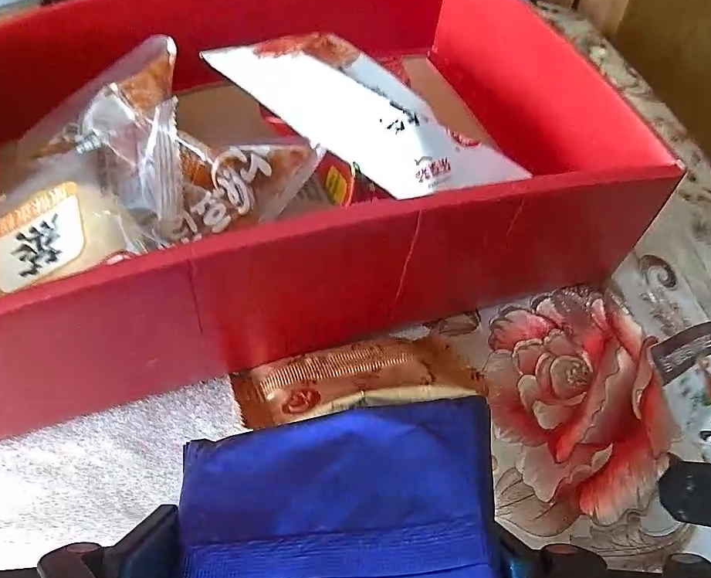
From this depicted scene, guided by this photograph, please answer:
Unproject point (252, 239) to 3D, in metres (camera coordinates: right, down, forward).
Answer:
(-0.026, -0.013, 0.144)

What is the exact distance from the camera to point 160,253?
13.8 centimetres

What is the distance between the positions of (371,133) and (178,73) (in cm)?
13.3

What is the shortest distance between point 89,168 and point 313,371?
0.102 m

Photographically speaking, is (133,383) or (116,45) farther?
(116,45)

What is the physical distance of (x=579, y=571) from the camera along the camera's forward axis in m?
0.084

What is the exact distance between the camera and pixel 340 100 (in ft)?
0.696

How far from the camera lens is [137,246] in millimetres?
169

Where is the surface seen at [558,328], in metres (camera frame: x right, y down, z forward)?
(0.082, 0.014, 0.222)

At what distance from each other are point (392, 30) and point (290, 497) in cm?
27.4

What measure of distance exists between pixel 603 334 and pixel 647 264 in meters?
0.055

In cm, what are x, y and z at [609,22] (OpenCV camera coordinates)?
(21.1, -23.2, 41.6)

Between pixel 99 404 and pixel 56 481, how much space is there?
0.099 feet

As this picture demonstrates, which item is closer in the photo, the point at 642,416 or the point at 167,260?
the point at 167,260

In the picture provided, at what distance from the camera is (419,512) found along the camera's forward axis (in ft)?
0.355

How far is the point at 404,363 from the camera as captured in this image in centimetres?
19.6

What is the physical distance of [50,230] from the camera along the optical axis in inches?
6.46

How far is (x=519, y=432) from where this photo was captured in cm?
19.5

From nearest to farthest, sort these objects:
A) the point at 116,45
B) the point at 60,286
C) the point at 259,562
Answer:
the point at 259,562, the point at 60,286, the point at 116,45

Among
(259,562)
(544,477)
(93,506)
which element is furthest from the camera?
(544,477)

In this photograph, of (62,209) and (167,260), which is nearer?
(167,260)

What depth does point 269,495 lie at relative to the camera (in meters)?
0.119

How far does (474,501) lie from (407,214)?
0.078m
